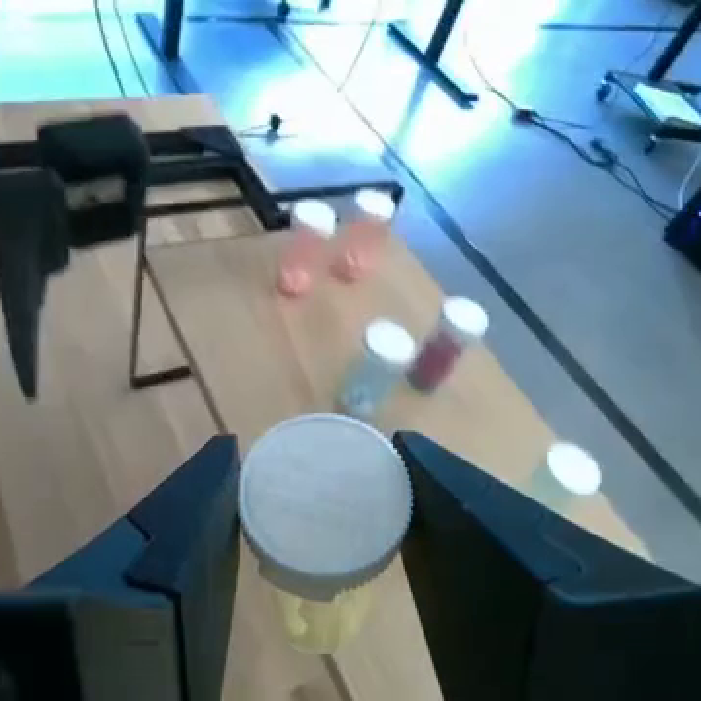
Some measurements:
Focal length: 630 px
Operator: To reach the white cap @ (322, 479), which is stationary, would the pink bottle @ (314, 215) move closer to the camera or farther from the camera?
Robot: closer
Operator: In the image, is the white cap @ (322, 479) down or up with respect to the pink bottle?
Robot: down
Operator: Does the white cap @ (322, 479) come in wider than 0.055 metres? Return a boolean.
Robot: false
